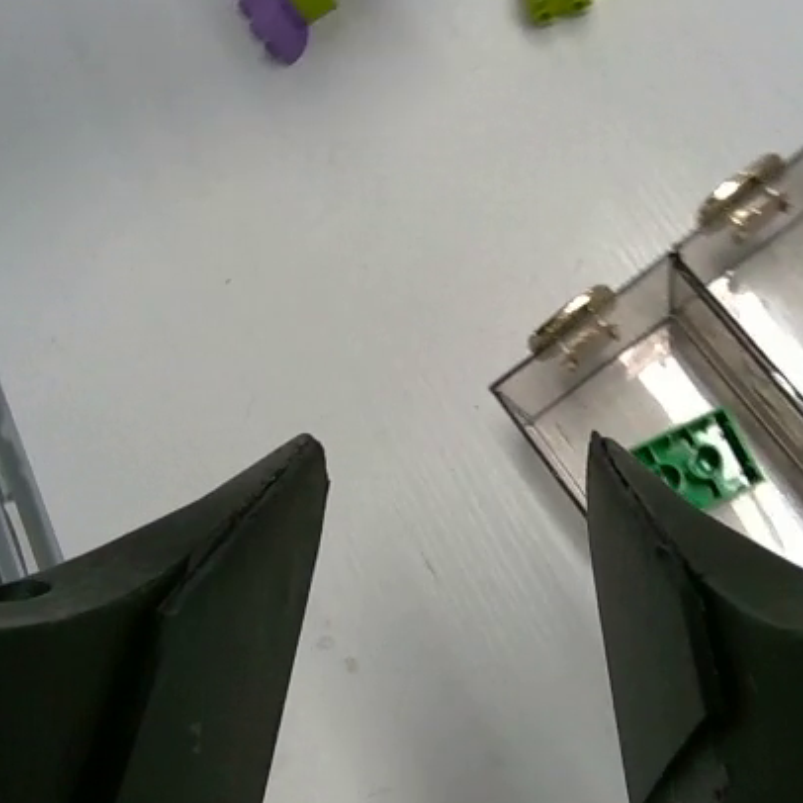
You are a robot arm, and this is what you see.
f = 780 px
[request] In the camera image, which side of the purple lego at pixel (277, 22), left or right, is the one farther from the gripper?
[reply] left
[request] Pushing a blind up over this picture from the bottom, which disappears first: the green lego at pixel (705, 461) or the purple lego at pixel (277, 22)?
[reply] the green lego
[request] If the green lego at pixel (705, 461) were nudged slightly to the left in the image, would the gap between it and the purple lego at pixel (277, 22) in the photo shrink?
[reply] yes
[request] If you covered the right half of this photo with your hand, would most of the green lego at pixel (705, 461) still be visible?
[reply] no
